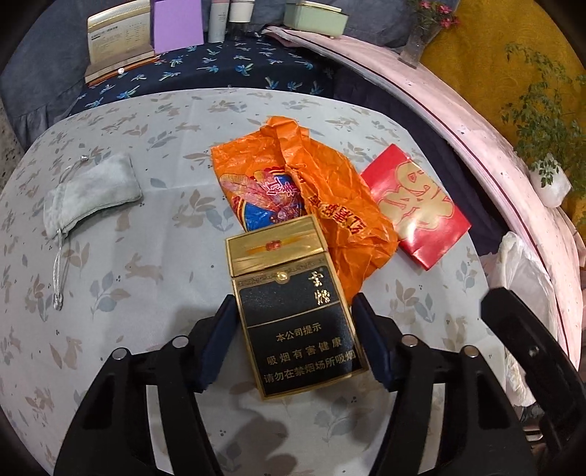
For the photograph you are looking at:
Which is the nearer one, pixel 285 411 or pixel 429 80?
pixel 285 411

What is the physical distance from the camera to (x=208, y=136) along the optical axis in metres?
0.18

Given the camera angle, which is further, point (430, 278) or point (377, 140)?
point (377, 140)

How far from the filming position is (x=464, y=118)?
0.38 meters

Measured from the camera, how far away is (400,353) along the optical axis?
2.69 inches

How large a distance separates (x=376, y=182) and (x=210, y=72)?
419 millimetres

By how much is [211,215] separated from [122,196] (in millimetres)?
70

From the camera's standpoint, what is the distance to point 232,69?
0.36 meters

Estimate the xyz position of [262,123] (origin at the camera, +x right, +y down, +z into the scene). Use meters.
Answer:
(-0.031, -0.113, 0.202)

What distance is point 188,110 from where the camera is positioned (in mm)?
201

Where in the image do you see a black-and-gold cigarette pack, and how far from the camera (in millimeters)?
(293, 311), 102 millimeters

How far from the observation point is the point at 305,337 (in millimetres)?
96

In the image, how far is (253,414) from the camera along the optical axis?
0.285 ft

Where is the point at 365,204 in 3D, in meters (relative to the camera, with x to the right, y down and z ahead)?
(0.046, -0.022, 0.138)

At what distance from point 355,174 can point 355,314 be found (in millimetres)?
92

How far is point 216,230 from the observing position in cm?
13.5

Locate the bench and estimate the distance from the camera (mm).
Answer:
[146, 293], 106 mm

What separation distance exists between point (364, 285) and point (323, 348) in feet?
0.19

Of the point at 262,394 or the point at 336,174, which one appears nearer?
the point at 262,394
